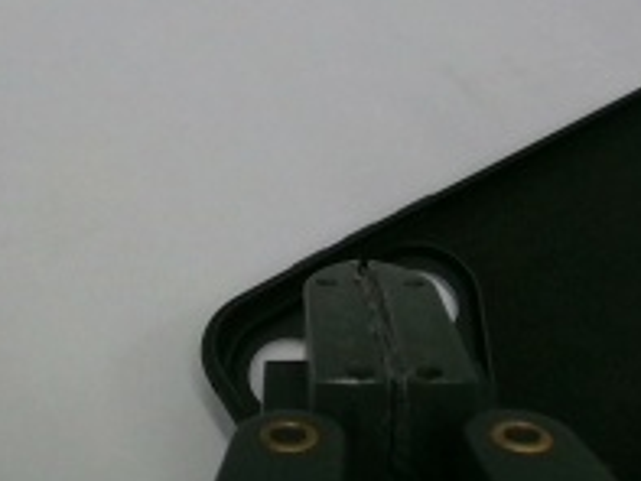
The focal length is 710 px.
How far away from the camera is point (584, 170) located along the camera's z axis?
0.627 feet

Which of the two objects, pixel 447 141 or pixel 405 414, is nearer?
pixel 405 414

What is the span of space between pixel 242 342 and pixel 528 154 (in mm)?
92

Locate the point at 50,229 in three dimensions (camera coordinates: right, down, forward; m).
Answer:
(-0.065, -0.003, 0.168)

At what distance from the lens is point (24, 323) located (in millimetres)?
154

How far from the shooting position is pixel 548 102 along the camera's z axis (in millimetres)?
204

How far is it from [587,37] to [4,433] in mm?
194

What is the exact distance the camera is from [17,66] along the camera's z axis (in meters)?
0.19

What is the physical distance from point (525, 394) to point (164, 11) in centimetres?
14.7

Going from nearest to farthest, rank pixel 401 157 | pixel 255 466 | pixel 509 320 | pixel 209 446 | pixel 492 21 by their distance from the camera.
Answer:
pixel 255 466 → pixel 209 446 → pixel 509 320 → pixel 401 157 → pixel 492 21

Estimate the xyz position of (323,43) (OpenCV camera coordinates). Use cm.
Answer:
(0.1, -5.7, 20.8)

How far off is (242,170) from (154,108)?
0.101 feet

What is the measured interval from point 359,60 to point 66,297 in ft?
0.35

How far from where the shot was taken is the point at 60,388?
14.8 centimetres

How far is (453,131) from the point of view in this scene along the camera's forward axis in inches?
7.69

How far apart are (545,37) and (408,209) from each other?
0.08 m

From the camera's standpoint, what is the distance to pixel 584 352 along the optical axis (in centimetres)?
16.3

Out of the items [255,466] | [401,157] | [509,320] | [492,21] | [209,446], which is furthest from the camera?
[492,21]

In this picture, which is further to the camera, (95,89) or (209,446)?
(95,89)

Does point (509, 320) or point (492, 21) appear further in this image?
point (492, 21)

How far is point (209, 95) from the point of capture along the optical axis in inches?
7.64

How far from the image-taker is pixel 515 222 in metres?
0.18

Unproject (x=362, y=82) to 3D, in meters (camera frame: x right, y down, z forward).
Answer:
(0.012, -0.044, 0.202)
